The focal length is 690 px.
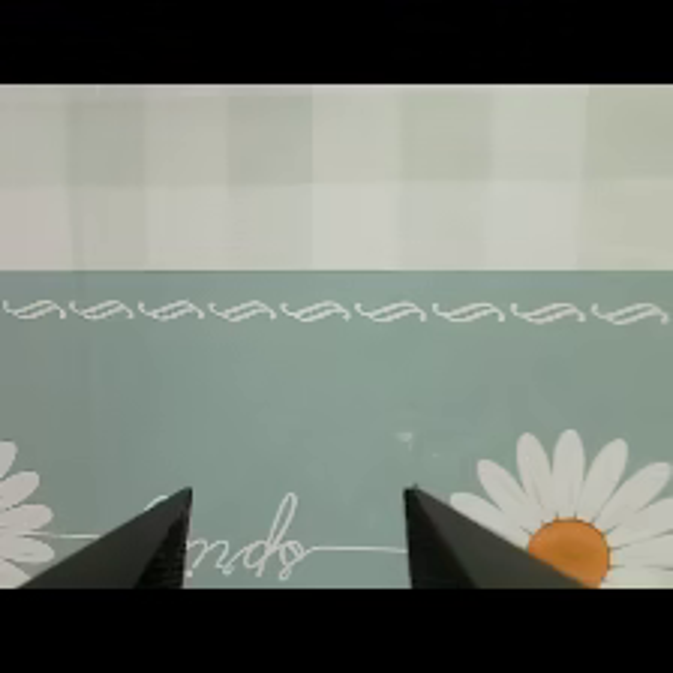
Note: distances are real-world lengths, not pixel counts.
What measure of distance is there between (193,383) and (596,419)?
0.623 ft

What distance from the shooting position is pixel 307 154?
1.046 ft

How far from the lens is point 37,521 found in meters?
0.354

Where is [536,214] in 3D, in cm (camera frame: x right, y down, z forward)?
(11.0, -7.3, 31.1)

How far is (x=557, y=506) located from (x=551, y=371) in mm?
64

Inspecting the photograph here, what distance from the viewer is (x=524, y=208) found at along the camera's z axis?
311 millimetres

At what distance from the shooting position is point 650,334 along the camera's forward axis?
0.311 metres

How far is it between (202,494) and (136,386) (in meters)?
0.063

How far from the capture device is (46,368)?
34.5cm

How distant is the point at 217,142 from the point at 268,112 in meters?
0.027

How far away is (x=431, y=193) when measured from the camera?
0.315 metres

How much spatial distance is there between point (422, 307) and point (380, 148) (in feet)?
0.247

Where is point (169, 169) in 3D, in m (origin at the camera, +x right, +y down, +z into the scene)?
(-0.058, -0.098, 0.326)

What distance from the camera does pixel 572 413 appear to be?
0.318 metres

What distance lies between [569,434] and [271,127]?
19.8 centimetres

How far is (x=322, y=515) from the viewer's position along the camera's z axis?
1.108ft

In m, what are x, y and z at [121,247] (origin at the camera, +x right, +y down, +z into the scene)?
(-0.083, -0.062, 0.334)

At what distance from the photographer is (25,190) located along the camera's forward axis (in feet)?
1.098
